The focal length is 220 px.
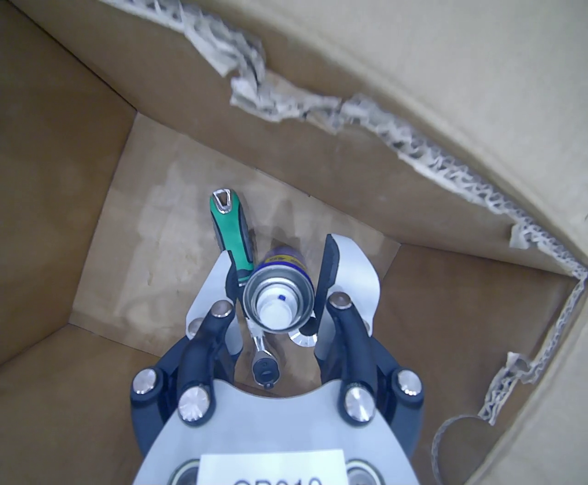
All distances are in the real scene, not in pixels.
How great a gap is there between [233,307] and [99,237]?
0.198 m

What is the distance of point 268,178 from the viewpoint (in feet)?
0.717

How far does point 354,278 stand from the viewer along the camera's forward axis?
9.0cm

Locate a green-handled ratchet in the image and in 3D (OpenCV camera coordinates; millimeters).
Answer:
[231, 229], at (-47, -11, 203)

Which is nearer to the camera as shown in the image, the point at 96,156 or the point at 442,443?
the point at 442,443

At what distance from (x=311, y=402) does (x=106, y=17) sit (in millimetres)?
142

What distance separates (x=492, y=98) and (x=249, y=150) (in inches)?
5.61

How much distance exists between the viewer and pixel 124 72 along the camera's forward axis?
11.5 centimetres

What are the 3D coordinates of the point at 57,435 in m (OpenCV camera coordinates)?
(-0.146, 0.125, 0.131)

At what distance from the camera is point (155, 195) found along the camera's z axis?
211 millimetres

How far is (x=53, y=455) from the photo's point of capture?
0.120 meters

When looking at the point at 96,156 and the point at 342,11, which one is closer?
the point at 342,11

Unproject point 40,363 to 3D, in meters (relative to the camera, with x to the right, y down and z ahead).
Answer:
(-0.195, 0.097, 0.168)

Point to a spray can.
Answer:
(278,295)

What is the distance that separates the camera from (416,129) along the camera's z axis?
0.227 feet

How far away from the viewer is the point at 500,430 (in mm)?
106

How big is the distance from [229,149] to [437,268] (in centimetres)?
20.7

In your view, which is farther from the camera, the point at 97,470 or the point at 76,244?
the point at 76,244

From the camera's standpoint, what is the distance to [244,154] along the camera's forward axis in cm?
18.5
